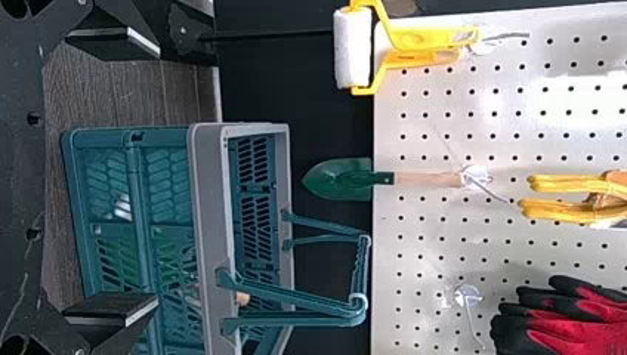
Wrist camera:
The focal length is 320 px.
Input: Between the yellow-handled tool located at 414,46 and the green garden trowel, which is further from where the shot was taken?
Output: green garden trowel
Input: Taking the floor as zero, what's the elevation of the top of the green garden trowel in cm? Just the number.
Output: 38.0
